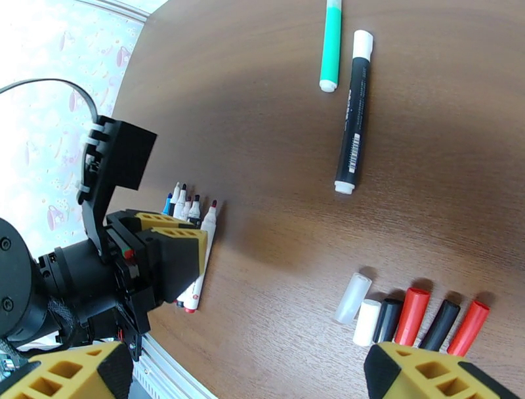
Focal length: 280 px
Left or right: which direction should I push the pen cap at x=357, y=287 to widen its gap from the photo's centre line?
=> right
Relative to the pen cap at x=357, y=287, is steering to the right a move away from or toward it?
=> toward
Compared with the right side of the image, does the left side show less or more of the red cap at x=416, y=300?
=> less
With pixel x increasing to the right, is the image centre's x minus the white cap at x=363, y=41's x-coordinate positive or negative?
=> negative
